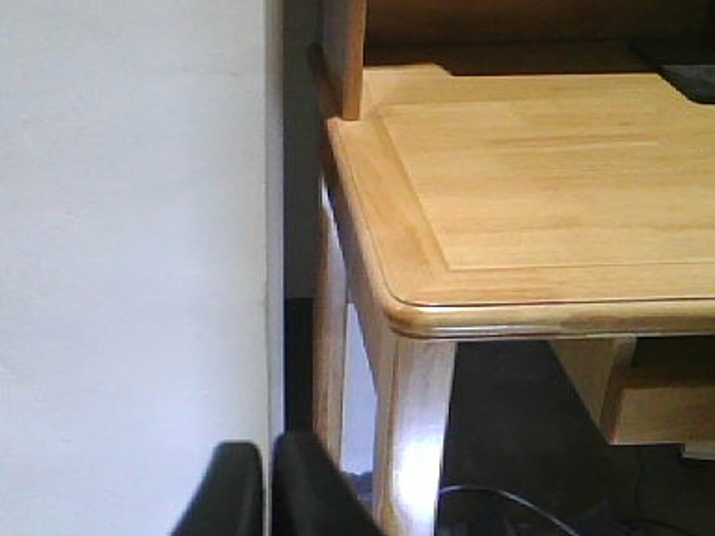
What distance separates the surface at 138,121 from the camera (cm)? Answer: 74.9 cm or so.
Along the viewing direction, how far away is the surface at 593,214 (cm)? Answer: It's about 64.0 cm away.
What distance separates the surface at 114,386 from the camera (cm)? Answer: Roughly 87.5 cm from the viewpoint.
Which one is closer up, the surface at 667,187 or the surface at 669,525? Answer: Pretty sure it's the surface at 667,187.
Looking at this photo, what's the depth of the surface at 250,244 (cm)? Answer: The depth is 81.9 cm.
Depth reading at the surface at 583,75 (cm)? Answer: Close to 89.5 cm.
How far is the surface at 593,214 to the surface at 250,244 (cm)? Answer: Somewhere around 30.9 cm.
